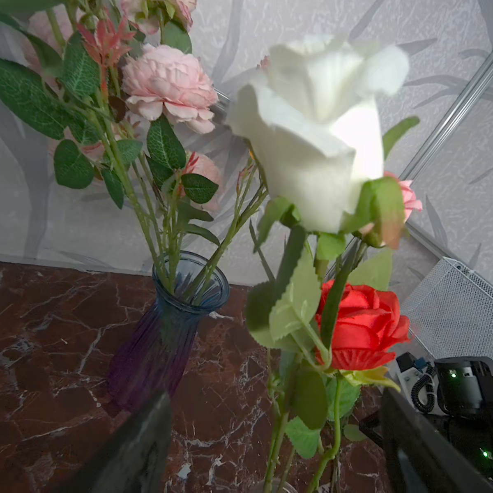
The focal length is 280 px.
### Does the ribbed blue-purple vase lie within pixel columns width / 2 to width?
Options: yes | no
no

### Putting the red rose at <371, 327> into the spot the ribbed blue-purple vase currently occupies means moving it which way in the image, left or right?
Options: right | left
left

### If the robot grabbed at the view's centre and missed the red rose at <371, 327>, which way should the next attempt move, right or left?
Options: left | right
right

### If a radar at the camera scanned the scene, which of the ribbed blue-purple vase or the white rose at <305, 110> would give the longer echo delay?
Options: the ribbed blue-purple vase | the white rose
the ribbed blue-purple vase

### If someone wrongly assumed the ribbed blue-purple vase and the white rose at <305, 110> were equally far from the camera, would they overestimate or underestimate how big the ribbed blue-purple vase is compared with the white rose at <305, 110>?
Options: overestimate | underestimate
underestimate

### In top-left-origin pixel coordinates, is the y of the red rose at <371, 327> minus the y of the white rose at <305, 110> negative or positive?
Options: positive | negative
positive

